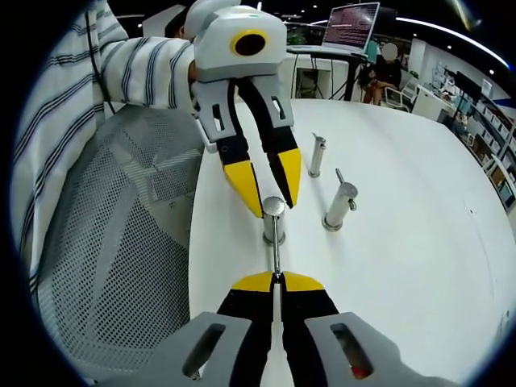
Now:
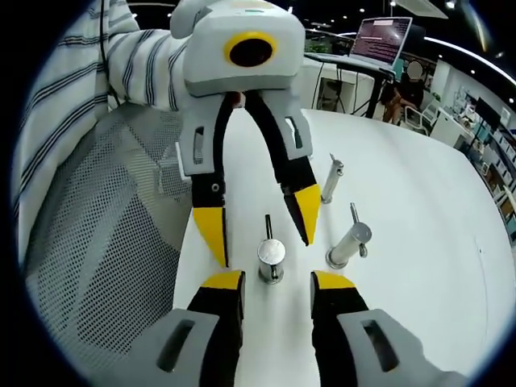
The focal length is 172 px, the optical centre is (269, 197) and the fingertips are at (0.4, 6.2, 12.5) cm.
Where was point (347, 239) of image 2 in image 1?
[337, 198]
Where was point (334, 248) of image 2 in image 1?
[328, 213]
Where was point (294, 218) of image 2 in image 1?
[278, 181]
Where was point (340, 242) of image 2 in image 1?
[332, 205]
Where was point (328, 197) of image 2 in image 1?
[316, 172]
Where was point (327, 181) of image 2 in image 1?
[313, 156]
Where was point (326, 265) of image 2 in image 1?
[323, 229]
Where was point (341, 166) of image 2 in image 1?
[323, 141]
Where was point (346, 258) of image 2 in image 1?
[340, 219]
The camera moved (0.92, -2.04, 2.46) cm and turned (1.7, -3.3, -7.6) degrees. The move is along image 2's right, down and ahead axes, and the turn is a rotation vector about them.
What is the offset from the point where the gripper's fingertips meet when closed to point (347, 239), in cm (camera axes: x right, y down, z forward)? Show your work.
Match in image 1: (337, 198)
Lens distortion: too large to triangulate
Depth by eye ≈ 13.1 cm
Right of the camera ≈ 6.6 cm
Down from the camera ≈ 3.5 cm
From the fingertips = (right, down, depth) - fingertips = (6.6, 3.5, 13.1) - (0.4, 6.2, 12.5) = (6.2, -2.7, 0.6) cm
Between the fingers? no
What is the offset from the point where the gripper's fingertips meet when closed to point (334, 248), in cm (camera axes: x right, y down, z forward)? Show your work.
Match in image 1: (328, 213)
Lens distortion: too large to triangulate
Depth by eye ≈ 16.0 cm
Right of the camera ≈ 6.7 cm
Down from the camera ≈ 5.2 cm
From the fingertips = (right, down, depth) - fingertips = (6.7, 5.2, 16.0) - (0.4, 6.2, 12.5) = (6.3, -1.0, 3.5) cm
Between the fingers? no
